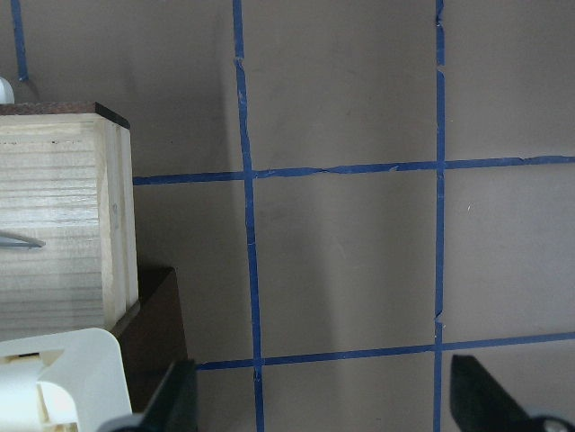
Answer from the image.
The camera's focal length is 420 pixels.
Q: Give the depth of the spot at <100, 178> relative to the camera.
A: About 13.0 inches.
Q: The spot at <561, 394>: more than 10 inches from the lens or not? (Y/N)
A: Y.
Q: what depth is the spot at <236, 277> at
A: About 20.4 inches.
